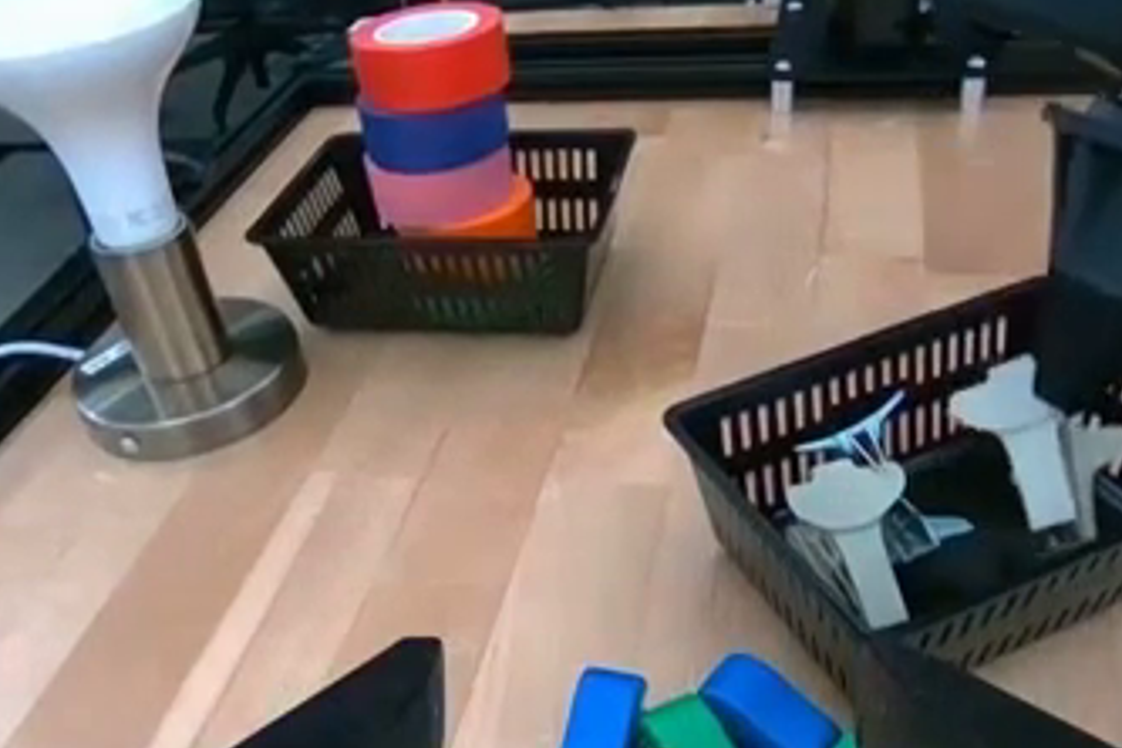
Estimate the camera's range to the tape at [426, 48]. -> ~427 millimeters
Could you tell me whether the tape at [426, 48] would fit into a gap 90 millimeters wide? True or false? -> true
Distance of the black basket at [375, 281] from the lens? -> ~484 millimeters
